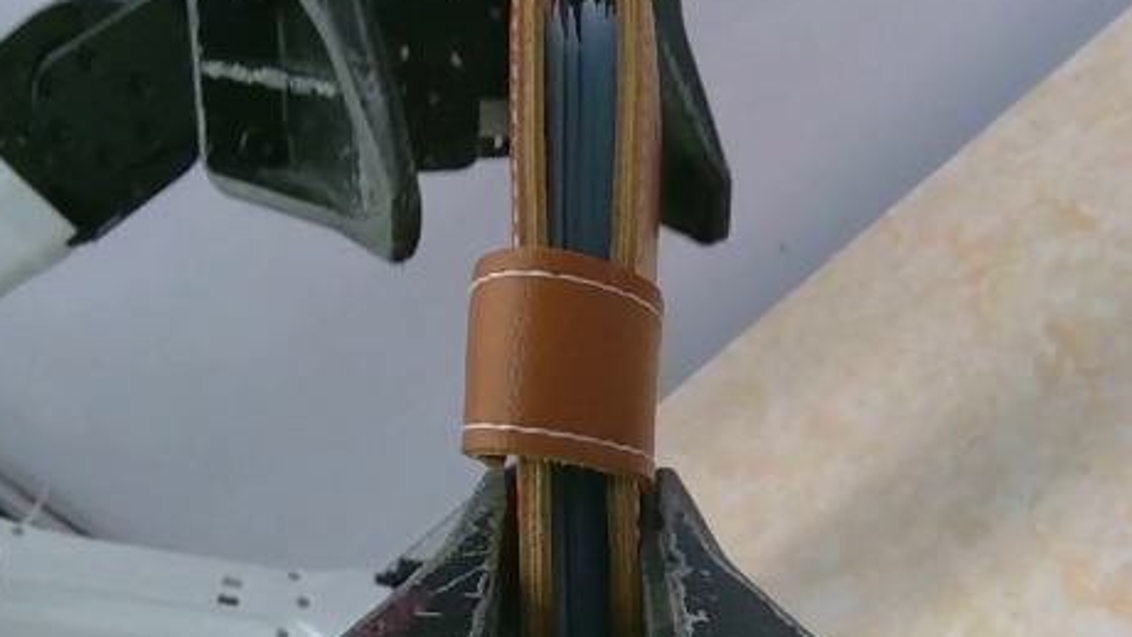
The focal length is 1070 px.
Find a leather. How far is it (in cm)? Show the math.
Pixel: (567, 313)
Endpoints: (557, 460), (570, 254)
Size in pixels = sqrt((570 - 557)^2 + (460 - 254)^2) = 206 px
Real size: about 2.2 cm
Depth = focal length * real size / size in pixels = 1070 * 2.2 / 206 = 11.4 cm
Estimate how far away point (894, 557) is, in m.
0.51
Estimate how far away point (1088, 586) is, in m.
0.43
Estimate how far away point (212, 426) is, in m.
0.73
